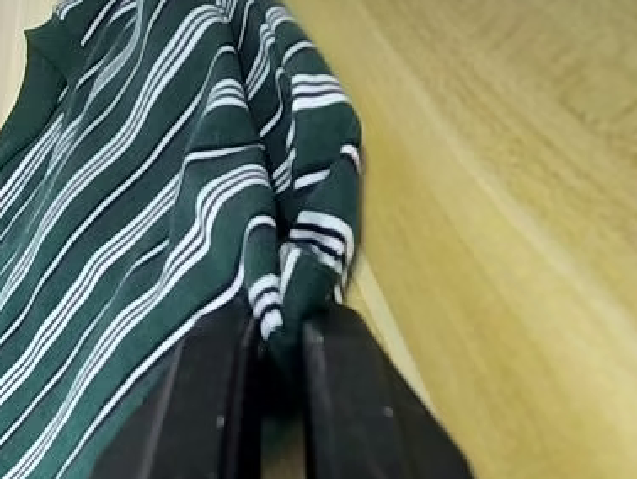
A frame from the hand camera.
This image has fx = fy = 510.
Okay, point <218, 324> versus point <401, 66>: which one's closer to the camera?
point <218, 324>

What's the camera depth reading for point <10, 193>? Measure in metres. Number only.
0.231

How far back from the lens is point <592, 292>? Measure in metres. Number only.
0.087

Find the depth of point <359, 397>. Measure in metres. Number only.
0.068

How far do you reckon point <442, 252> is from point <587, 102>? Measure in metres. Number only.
0.037

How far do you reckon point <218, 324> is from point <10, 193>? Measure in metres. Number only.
0.201

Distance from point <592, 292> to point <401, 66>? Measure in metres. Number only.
0.070

